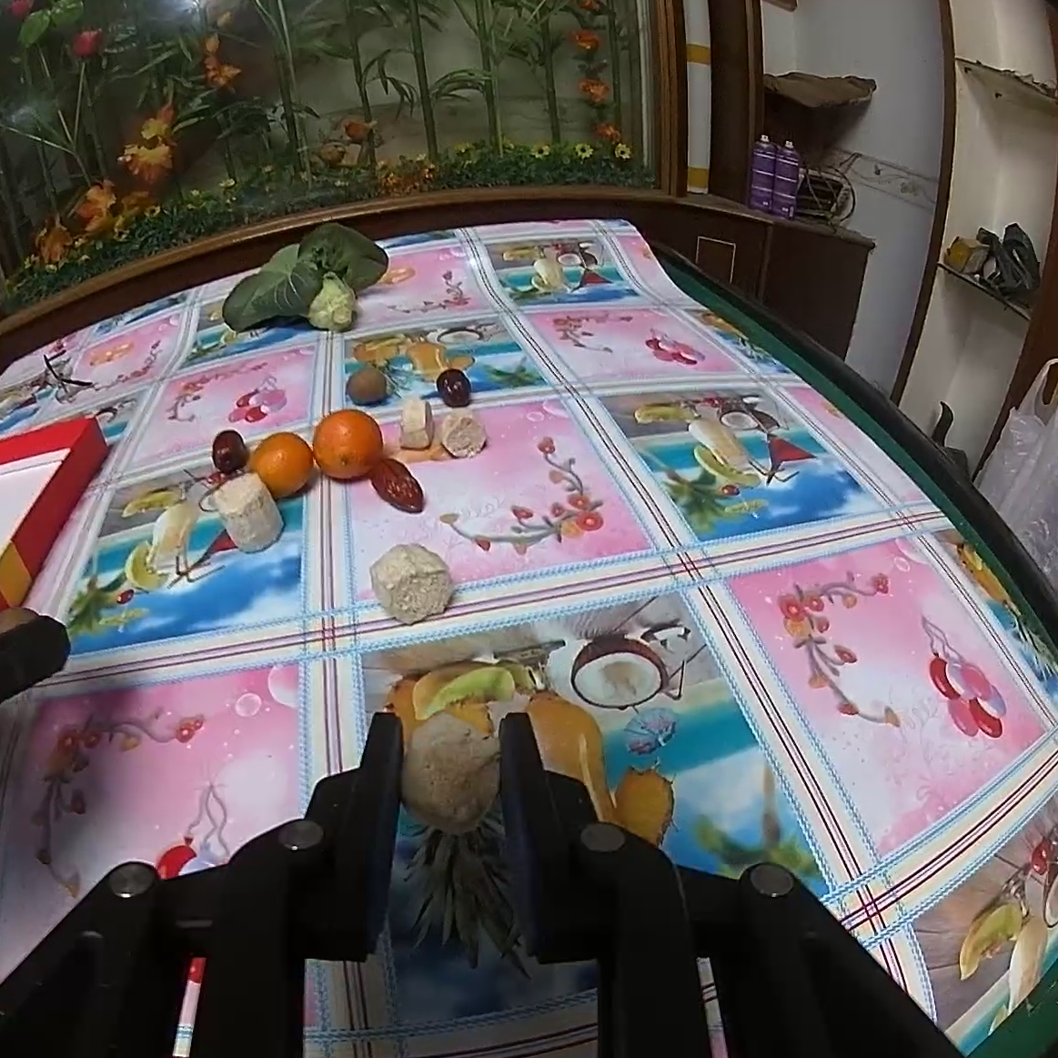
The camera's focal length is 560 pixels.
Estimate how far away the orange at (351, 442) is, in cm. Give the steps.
Real size: about 3.0 cm
Edge pixels: (314, 452), (381, 436)
Size in pixels = sqrt((381 - 314)^2 + (452 - 436)^2) = 69 px
Depth = focal length * real size / size in pixels = 560 * 3.0 / 69 = 24.3 cm
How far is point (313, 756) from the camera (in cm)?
16.2
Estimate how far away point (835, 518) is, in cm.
21.3
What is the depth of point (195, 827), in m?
0.146
